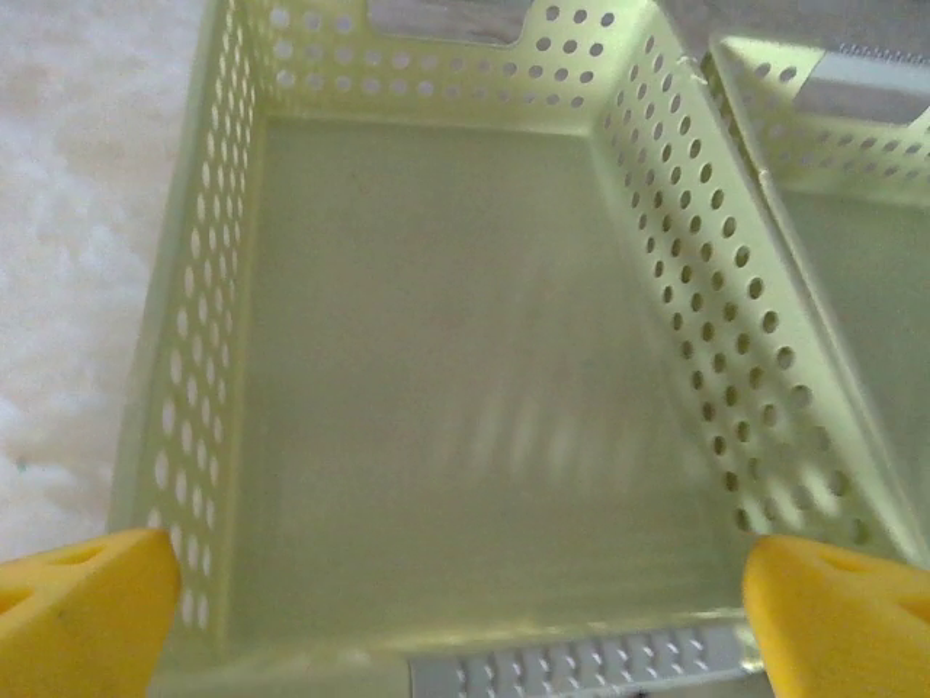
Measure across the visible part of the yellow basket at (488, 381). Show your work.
True size ~ 20.8 cm
Opposite edges: (138, 349), (831, 349)
Size in the image = 831 - 138 = 693 px
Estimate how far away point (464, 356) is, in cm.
25.5
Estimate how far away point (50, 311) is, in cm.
23.6
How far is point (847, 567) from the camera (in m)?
0.078
